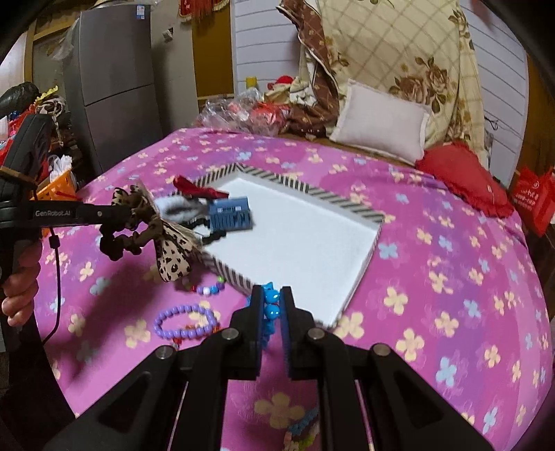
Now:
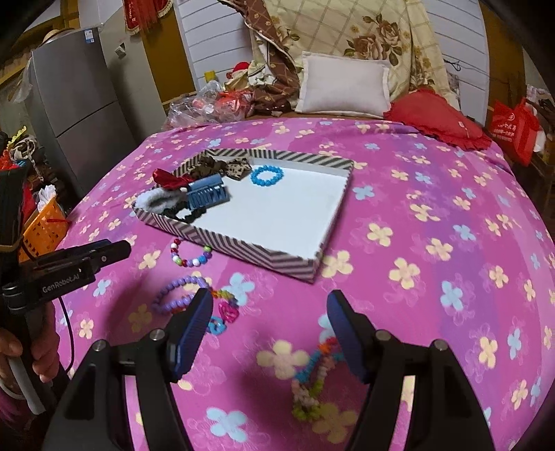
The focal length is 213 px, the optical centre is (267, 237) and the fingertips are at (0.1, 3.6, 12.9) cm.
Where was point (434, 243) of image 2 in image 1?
[443, 317]
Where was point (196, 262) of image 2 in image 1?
[206, 290]
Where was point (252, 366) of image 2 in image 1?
[248, 411]
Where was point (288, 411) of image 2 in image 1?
out of view
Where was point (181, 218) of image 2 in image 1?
[198, 236]
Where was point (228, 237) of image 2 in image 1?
[241, 277]
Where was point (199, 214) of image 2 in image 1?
[218, 237]
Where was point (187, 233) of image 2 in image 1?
[202, 255]
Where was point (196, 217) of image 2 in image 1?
[214, 240]
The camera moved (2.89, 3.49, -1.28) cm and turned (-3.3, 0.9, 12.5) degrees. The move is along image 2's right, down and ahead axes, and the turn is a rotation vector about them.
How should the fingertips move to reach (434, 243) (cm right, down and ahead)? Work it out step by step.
Match in image 1: (443, 317)
Lens distortion: too large to triangulate
Estimated depth: about 22.0 cm
Right of the camera: about 22.3 cm
Down from the camera: about 0.8 cm
Offset = (right, down, depth) - fingertips = (22.3, 0.8, 22.0) - (0.1, 3.6, 12.9) = (22.2, -2.8, 9.1) cm
If I closed now, would that point be between the fingertips? no
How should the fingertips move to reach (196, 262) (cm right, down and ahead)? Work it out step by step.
Match in image 1: (206, 290)
Lens distortion: too large to triangulate
Estimated depth: about 26.3 cm
Right of the camera: about -9.3 cm
Down from the camera: about 3.2 cm
Offset = (right, down, depth) - fingertips = (-9.3, 3.2, 26.3) - (0.1, 3.6, 12.9) = (-9.4, -0.4, 13.4) cm
If I closed now, would that point be between the fingertips? no
